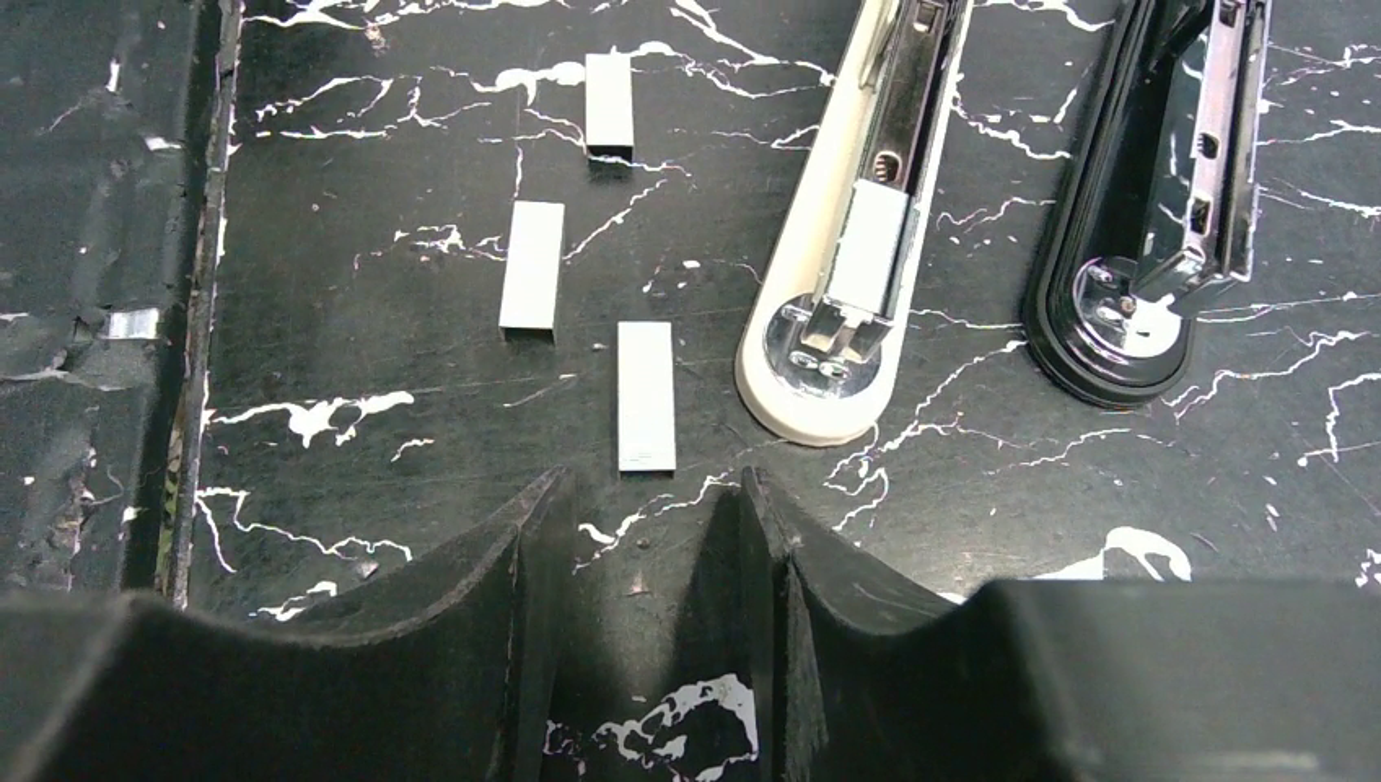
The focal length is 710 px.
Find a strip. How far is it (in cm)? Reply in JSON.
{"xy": [645, 338], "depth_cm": 16.5}
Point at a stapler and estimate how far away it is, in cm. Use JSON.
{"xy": [1148, 237], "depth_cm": 16.6}
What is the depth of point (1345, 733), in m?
0.030
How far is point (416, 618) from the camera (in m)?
0.070
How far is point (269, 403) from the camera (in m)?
0.156
